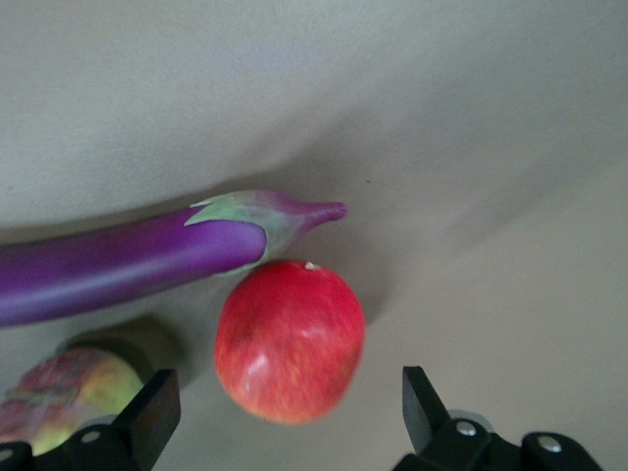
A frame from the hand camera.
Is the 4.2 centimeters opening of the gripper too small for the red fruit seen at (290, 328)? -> Yes
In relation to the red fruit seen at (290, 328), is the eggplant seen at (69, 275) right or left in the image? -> Left
